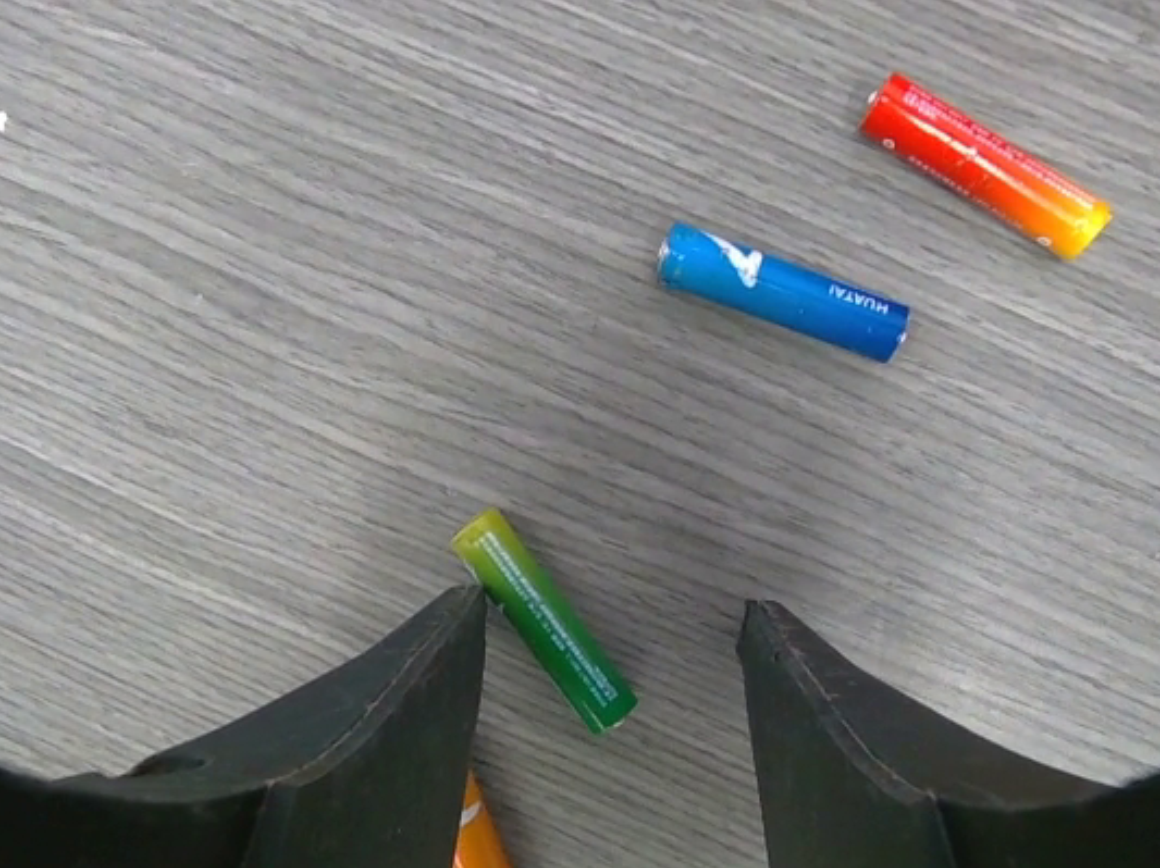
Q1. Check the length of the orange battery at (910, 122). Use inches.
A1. 1.7 inches

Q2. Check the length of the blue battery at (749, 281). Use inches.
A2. 1.7 inches

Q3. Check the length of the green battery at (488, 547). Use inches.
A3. 1.7 inches

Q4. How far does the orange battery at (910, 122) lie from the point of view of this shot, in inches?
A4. 5.4 inches

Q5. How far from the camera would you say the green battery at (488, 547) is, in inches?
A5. 5.8 inches

